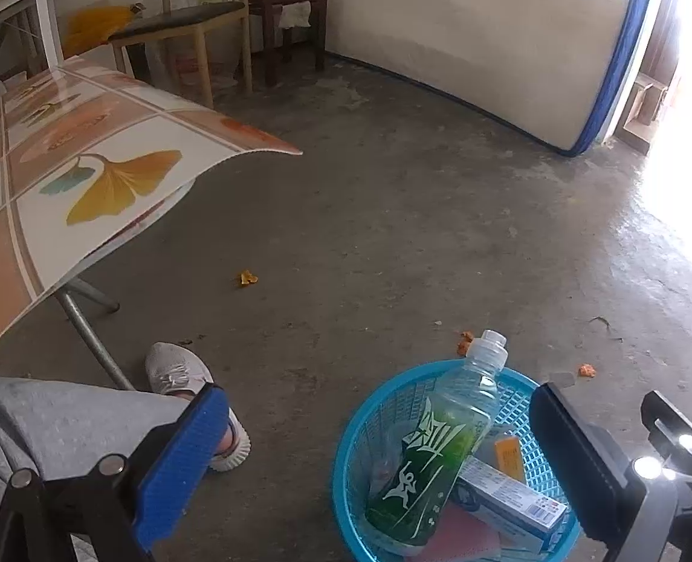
The z-distance from the camera to the point at (537, 14) is 886mm.
From the viewpoint of this photo, the point at (376, 63) is 1495mm away.
The distance separating the point at (286, 221) and the point at (426, 150) is roughly 514mm.
In the real scene, the point at (619, 115) and the point at (168, 142) are separated by 1838mm, point to point.
The point at (426, 150) appears at a camera distance of 1069mm.
The direct distance between the point at (376, 63) and the point at (537, 14) works out to 792mm.
As far as I can tell, the point at (500, 231) is 833mm from the camera.
